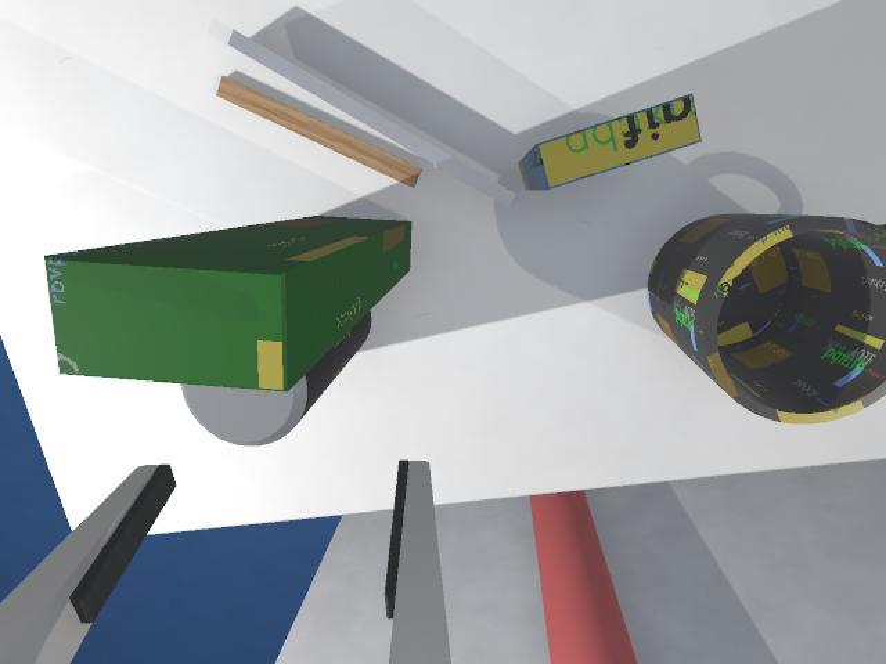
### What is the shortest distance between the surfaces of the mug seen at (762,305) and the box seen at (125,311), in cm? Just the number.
14

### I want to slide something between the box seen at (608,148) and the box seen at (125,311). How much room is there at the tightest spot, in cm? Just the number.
7

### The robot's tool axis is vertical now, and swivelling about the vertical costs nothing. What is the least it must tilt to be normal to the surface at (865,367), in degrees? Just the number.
89

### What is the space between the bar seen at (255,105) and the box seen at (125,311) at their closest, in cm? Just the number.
2

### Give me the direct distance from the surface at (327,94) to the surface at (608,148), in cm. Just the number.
18

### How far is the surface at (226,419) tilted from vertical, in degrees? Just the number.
90

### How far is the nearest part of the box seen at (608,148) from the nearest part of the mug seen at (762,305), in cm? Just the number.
5

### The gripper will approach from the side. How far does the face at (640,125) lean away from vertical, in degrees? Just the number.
90

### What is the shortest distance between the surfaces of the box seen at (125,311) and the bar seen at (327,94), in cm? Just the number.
4

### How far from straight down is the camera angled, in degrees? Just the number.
15

